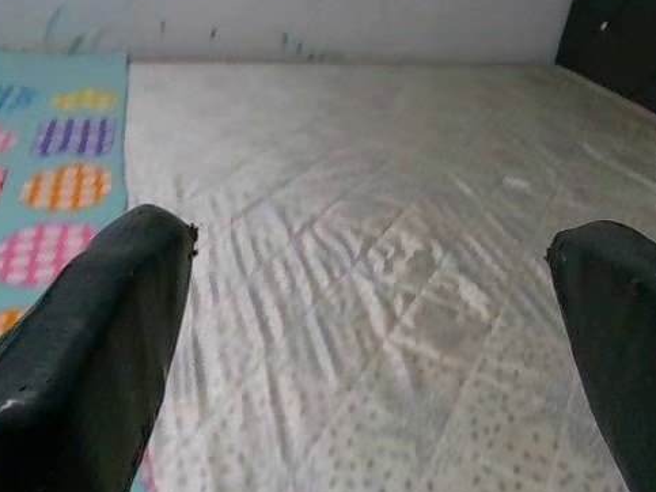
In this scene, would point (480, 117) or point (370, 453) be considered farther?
point (480, 117)

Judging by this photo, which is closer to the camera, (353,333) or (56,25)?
(353,333)

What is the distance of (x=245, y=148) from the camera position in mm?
998

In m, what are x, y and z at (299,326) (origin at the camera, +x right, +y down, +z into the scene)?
(-0.033, 0.093, 0.648)

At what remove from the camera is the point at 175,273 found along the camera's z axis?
0.092 m

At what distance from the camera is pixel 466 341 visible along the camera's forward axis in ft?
2.136

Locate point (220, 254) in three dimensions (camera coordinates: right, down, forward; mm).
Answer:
(-143, 11, 743)

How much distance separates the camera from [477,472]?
1.696 ft

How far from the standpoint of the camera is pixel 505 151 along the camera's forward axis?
1103 mm

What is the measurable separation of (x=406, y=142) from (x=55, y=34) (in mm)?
855

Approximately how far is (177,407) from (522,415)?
344mm

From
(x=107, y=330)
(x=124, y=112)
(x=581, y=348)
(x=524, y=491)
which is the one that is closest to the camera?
(x=107, y=330)

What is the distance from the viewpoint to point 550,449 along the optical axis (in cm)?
54.3

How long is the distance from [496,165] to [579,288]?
100.7cm

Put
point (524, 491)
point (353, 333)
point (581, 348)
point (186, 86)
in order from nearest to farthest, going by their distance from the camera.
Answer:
1. point (581, 348)
2. point (524, 491)
3. point (353, 333)
4. point (186, 86)

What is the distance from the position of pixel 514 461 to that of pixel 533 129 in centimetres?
87.3

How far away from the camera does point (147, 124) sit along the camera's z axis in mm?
1040

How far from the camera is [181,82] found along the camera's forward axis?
1.236 meters

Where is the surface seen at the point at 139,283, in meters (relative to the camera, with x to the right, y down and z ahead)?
(-0.025, 0.005, 0.075)

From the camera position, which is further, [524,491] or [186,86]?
[186,86]

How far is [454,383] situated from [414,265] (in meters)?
0.202

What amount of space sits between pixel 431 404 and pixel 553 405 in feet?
0.426

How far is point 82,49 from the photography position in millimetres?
1295
